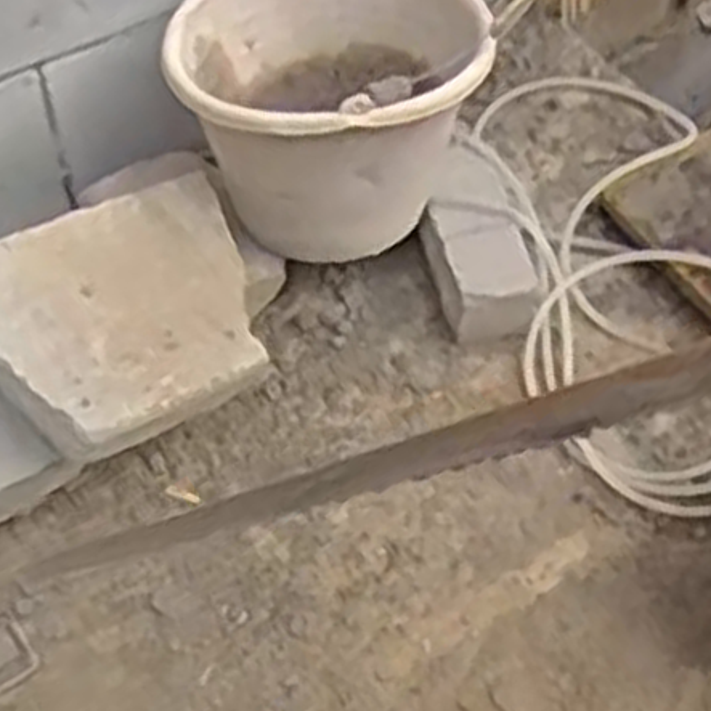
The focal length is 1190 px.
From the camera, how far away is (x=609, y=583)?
1115 mm

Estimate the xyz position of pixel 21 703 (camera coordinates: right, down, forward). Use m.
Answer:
(-0.295, 0.307, 1.017)

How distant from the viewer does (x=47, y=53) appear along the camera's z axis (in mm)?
1176

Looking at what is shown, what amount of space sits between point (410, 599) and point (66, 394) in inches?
14.55

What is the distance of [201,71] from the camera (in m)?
1.21

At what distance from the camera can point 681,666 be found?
1.07 m

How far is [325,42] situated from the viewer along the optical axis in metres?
1.27

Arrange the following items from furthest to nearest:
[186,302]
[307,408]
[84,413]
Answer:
1. [307,408]
2. [186,302]
3. [84,413]

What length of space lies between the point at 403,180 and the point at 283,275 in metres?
0.17

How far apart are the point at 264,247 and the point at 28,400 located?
1.039ft

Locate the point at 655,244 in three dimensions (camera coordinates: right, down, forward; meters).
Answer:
(0.313, -0.113, 1.289)

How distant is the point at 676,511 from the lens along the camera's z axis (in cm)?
115.3

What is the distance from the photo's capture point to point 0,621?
106.6 cm

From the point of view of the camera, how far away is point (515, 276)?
1.25 meters

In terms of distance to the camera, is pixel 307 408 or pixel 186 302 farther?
pixel 307 408

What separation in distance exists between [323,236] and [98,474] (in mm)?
319

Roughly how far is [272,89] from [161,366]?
377mm

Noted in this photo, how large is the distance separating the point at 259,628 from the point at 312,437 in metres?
0.21

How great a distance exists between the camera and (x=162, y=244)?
1112 millimetres

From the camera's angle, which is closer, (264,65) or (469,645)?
(469,645)

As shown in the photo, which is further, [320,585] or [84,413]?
[320,585]

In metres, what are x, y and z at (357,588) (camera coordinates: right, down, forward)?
(0.002, 0.218, 1.107)

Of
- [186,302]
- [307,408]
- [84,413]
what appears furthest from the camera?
[307,408]
